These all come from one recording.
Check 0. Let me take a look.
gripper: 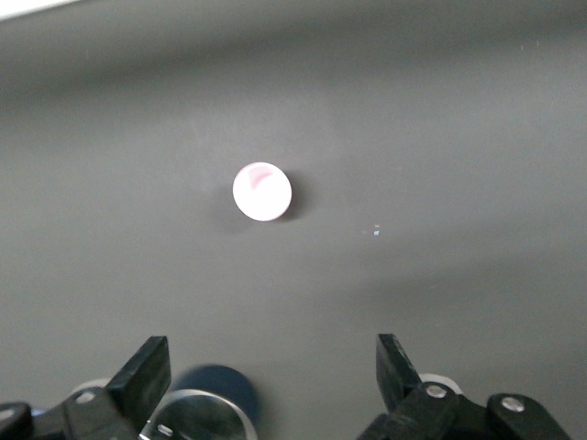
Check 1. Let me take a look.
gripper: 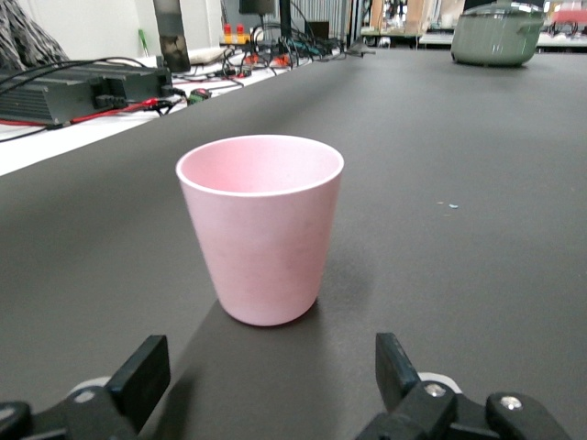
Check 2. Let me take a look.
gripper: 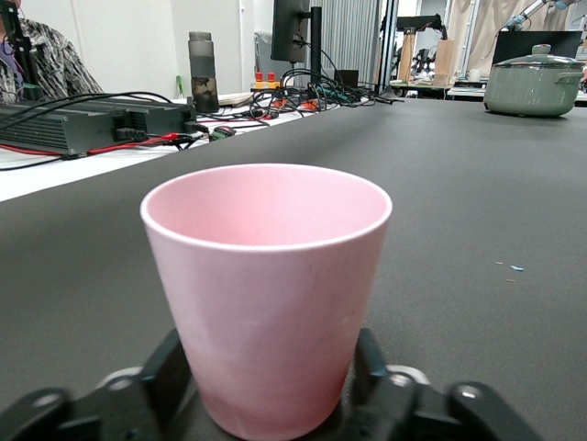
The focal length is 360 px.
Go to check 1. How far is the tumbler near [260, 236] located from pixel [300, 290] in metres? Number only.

0.044

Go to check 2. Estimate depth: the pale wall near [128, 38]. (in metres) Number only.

2.344

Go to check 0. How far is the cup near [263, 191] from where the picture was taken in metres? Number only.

0.548

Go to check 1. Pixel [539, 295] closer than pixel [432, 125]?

yep

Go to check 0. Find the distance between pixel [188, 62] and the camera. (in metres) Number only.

0.536

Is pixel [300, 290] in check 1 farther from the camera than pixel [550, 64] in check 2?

nope

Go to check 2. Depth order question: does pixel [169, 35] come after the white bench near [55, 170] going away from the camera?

yep

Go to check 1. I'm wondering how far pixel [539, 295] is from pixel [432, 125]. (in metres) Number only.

0.371

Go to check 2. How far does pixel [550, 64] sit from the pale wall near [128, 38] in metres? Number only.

2.412

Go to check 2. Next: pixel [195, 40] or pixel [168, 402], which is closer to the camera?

pixel [168, 402]

